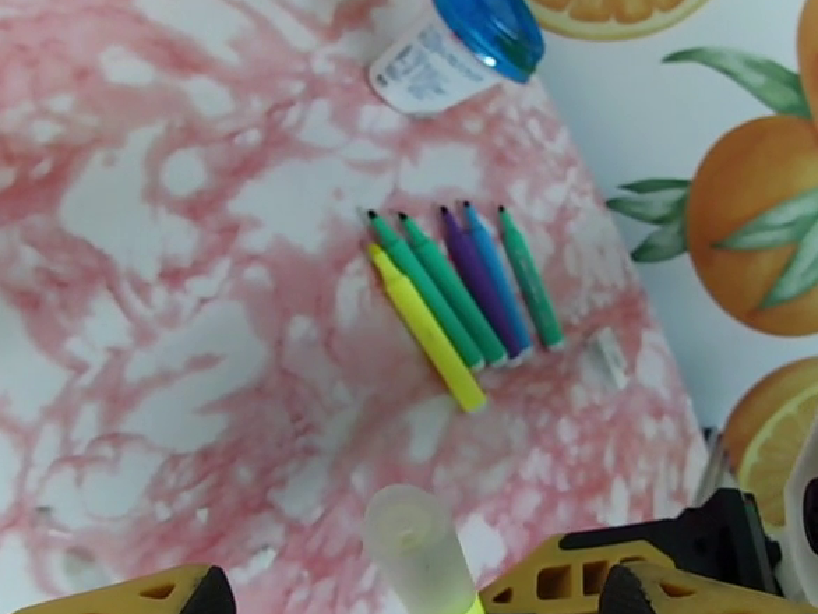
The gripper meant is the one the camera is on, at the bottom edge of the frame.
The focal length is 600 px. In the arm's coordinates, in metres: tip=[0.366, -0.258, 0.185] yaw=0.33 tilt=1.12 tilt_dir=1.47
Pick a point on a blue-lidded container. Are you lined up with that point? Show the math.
Blue-lidded container: pixel (478, 39)
Going straight down, the gripper lands at: (401, 598)
Gap right in the picture ≈ 0.111 m
Gap up in the picture ≈ 0.314 m
Picture right, in the arm's axes = (cos(yaw), sin(yaw)) = (cos(0.33), sin(0.33)) = (0.946, 0.324)
Picture up, in the arm's axes = (-sin(yaw), cos(yaw)) = (-0.324, 0.946)
Move = gap right × picture right + gap up × picture up = 0.111 × (0.946, 0.324) + 0.314 × (-0.324, 0.946) = (0.003, 0.333) m
Target = tip + move = (0.366, -0.258) + (0.003, 0.333) = (0.369, 0.075) m
Distance to move = √(0.003² + 0.333²) = 0.333 m
Lined up (within 0.02 m)? 0.333 ≥ 0.02, so no
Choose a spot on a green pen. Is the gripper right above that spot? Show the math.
Green pen: pixel (536, 297)
Going straight down, the gripper lands at: (401, 598)
Gap right in the picture ≈ 0.269 m
Gap up in the picture ≈ 0.223 m
Picture right, in the arm's axes = (cos(yaw), sin(yaw)) = (cos(0.33), sin(0.33)) = (0.946, 0.324)
Picture up, in the arm's axes = (-sin(yaw), cos(yaw)) = (-0.324, 0.946)
Move = gap right × picture right + gap up × picture up = 0.269 × (0.946, 0.324) + 0.223 × (-0.324, 0.946) = (0.182, 0.298) m
Target = tip + move = (0.366, -0.258) + (0.182, 0.298) = (0.548, 0.040) m
Distance to move = √(0.182² + 0.298²) = 0.349 m
Lined up (within 0.02 m)? 0.349 ≥ 0.02, so no
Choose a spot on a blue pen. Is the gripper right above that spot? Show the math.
Blue pen: pixel (478, 233)
Going straight down, the gripper lands at: (401, 598)
Gap right in the picture ≈ 0.198 m
Gap up in the picture ≈ 0.247 m
Picture right, in the arm's axes = (cos(yaw), sin(yaw)) = (cos(0.33), sin(0.33)) = (0.946, 0.324)
Picture up, in the arm's axes = (-sin(yaw), cos(yaw)) = (-0.324, 0.946)
Move = gap right × picture right + gap up × picture up = 0.198 × (0.946, 0.324) + 0.247 × (-0.324, 0.946) = (0.107, 0.298) m
Target = tip + move = (0.366, -0.258) + (0.107, 0.298) = (0.473, 0.040) m
Distance to move = √(0.107² + 0.298²) = 0.317 m
Lined up (within 0.02 m)? 0.317 ≥ 0.02, so no
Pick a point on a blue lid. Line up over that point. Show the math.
Blue lid: pixel (478, 0)
Going straight down, the gripper lands at: (401, 598)
Gap right in the picture ≈ 0.103 m
Gap up in the picture ≈ 0.343 m
Picture right, in the arm's axes = (cos(yaw), sin(yaw)) = (cos(0.33), sin(0.33)) = (0.946, 0.324)
Picture up, in the arm's axes = (-sin(yaw), cos(yaw)) = (-0.324, 0.946)
Move = gap right × picture right + gap up × picture up = 0.103 × (0.946, 0.324) + 0.343 × (-0.324, 0.946) = (-0.014, 0.358) m
Target = tip + move = (0.366, -0.258) + (-0.014, 0.358) = (0.352, 0.100) m
Distance to move = √((-0.014)² + 0.358²) = 0.358 m
Lined up before moving (within 0.02 m)? 0.358 ≥ 0.02, so no
